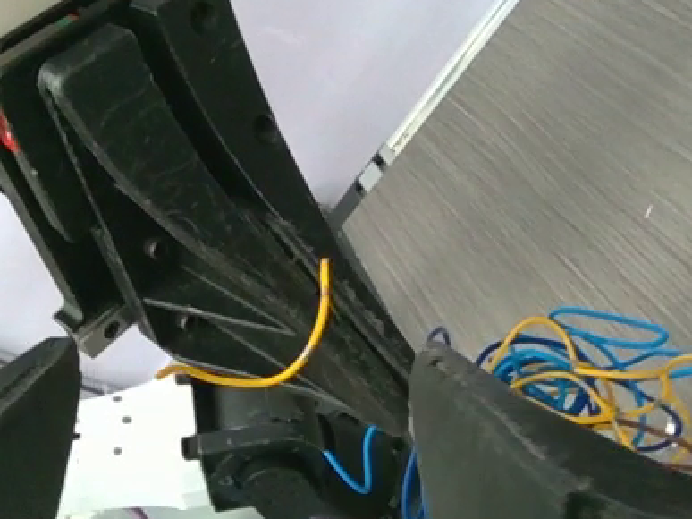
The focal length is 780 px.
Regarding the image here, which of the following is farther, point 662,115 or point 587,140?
point 587,140

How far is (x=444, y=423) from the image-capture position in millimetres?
123

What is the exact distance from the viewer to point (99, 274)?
0.215 meters

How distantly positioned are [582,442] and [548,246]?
0.395 meters

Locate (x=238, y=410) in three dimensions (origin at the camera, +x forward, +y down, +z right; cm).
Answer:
(41.2, 8.1, -5.8)

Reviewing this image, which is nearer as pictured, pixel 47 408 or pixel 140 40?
pixel 47 408

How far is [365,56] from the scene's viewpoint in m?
0.678

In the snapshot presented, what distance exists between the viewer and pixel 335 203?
75.3 cm

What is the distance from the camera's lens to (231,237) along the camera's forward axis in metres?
0.185

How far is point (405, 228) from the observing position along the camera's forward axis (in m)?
0.591

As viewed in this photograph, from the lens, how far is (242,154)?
0.189 m

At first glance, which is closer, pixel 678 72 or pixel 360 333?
pixel 360 333

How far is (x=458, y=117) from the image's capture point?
0.590 meters

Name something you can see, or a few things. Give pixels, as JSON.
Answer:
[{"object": "held yellow cable", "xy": [310, 348]}]

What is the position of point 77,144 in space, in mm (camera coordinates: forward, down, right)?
(174, -27, -62)

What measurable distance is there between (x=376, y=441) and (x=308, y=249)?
0.298 metres

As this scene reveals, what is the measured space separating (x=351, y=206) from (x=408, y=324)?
0.544 ft

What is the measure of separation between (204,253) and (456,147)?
1.382 ft
